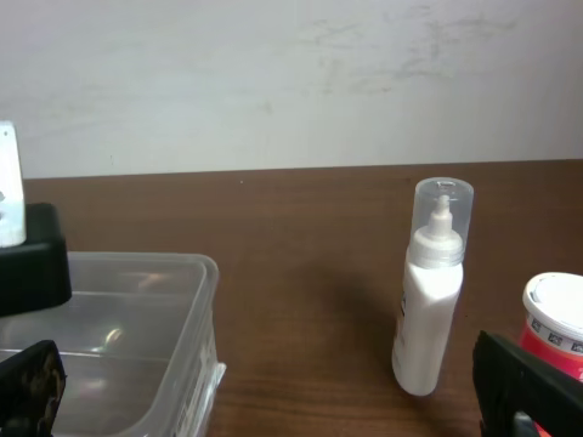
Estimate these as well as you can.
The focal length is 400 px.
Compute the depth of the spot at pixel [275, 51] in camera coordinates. approx. 54.6 cm
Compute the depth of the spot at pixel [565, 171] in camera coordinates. approx. 58.1 cm
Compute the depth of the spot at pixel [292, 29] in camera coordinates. approx. 53.2 cm
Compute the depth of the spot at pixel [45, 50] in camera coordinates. approx. 54.7 cm
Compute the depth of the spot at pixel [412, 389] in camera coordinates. approx. 27.2 cm
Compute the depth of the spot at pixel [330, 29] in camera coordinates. approx. 53.2 cm
